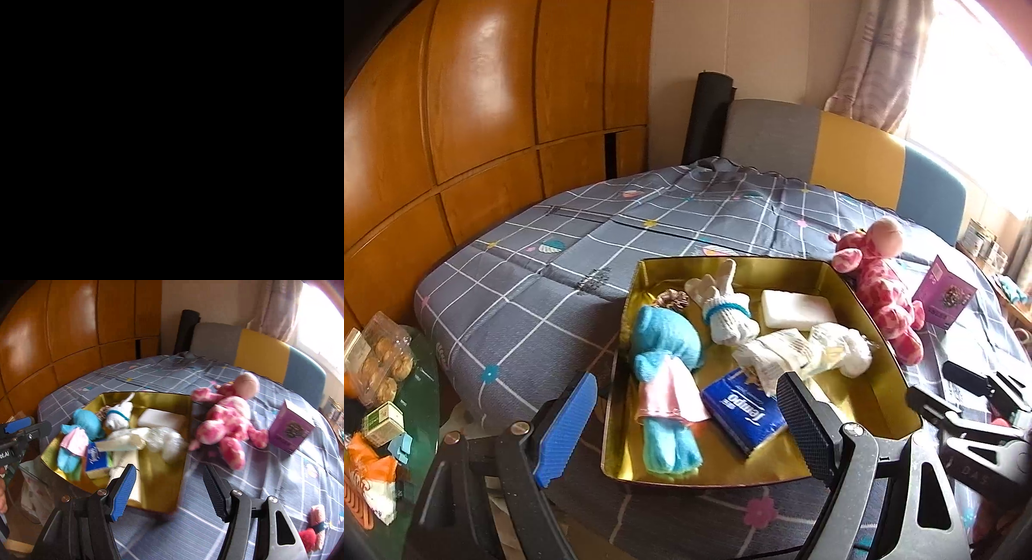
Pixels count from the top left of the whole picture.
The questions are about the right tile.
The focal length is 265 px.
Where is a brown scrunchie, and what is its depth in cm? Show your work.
Location: (672, 297)
Edges: (657, 296), (688, 303)
Size in the image = √((688 - 657)² + (303 - 296)²) = 32 px
Real size ≈ 4.0 cm
Depth = focal length × real size / size in the image = 265 × 4.0 / 32 = 33.1 cm
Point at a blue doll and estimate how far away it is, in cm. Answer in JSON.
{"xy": [664, 358], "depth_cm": 21.9}
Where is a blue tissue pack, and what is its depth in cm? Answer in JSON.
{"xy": [743, 409], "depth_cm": 20.6}
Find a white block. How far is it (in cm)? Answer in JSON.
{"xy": [797, 306], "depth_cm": 31.2}
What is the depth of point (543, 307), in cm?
33.4
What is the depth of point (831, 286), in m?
0.34
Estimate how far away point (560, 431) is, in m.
0.07
